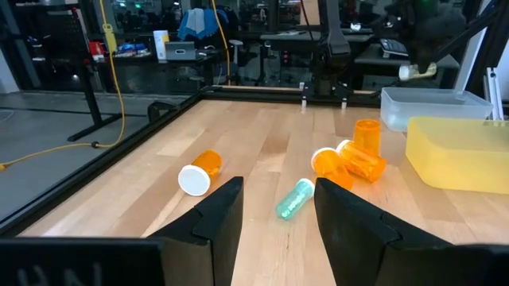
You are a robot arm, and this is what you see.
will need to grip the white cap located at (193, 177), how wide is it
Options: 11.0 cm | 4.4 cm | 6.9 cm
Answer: 4.4 cm
